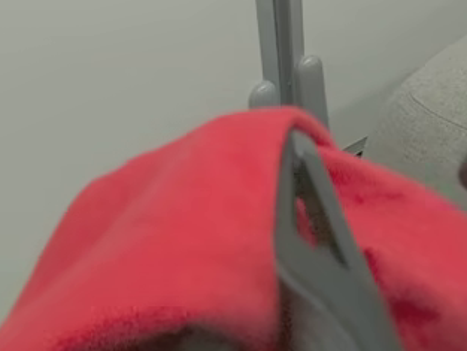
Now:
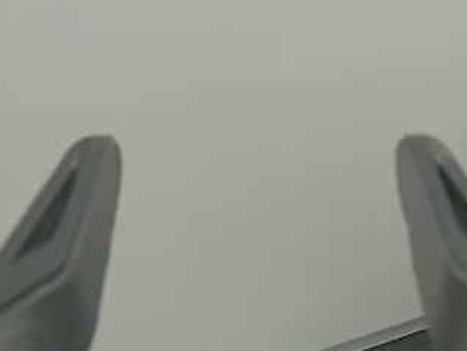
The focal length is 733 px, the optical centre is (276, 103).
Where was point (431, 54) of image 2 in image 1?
out of view
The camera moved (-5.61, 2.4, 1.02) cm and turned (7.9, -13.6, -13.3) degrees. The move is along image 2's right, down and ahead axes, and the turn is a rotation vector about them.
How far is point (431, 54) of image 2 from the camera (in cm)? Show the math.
In image 1: out of view, so can't triangulate
Depth by eye ≈ 70.1 cm
